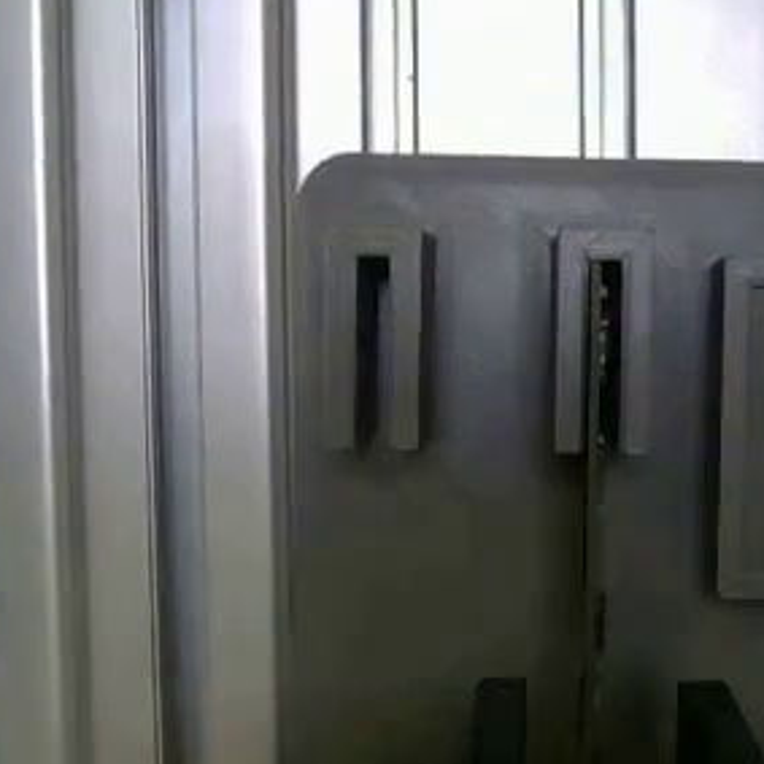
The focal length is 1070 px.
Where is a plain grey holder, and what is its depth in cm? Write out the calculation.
Position in the image: (355, 247)
Endpoints: (326, 338), (423, 339)
Span in the image = sqrt((423 - 326)^2 + (339 - 338)^2) = 97 px
True span ≈ 1.5 cm
Depth = focal length * true span / span in the image = 1070 * 1.5 / 97 = 16.5 cm
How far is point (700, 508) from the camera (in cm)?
18.9
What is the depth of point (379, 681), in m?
0.190
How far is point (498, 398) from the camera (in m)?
0.188
